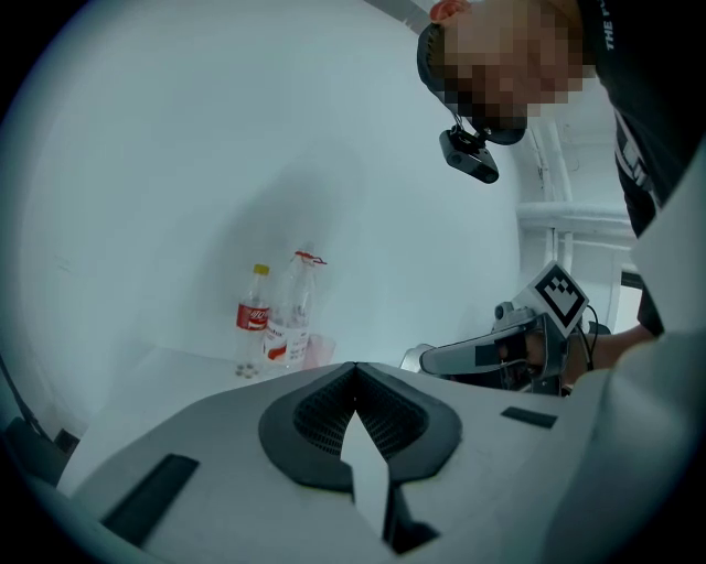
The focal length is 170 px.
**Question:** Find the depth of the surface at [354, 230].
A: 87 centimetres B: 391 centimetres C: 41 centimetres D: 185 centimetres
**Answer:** C

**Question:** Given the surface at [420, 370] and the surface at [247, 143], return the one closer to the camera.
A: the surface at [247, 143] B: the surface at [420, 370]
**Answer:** B

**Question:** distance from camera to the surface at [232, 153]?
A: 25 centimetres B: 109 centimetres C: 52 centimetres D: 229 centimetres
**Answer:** A

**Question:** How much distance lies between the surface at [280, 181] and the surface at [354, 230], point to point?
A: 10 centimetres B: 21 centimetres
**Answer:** B

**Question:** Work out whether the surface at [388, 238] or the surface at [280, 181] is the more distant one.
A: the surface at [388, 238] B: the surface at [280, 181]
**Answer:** A

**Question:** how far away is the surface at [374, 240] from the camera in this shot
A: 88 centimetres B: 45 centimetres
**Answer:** B

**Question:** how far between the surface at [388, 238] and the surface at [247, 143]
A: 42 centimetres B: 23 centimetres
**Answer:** A

